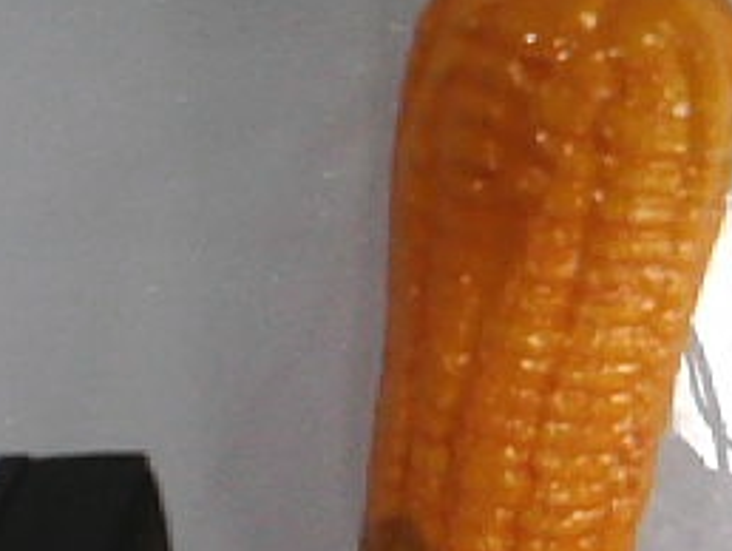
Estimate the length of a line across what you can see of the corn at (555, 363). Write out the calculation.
Physical span ≈ 3.7 cm
Endpoints: (388, 330), (675, 388)
Span in pixels = sqrt((675 - 388)^2 + (388 - 330)^2) = 293 px
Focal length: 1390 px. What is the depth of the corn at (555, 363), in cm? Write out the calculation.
Distance = focal length * physical span / span in pixels = 1390 * 3.7 / 293 = 17.6 cm
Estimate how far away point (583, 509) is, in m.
0.179
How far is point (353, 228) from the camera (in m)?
0.215
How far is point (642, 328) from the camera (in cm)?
17.1
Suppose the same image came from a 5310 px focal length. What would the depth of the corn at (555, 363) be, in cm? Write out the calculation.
Distance = focal length * physical span / span in pixels = 5310 * 3.7 / 293 = 67.1 cm
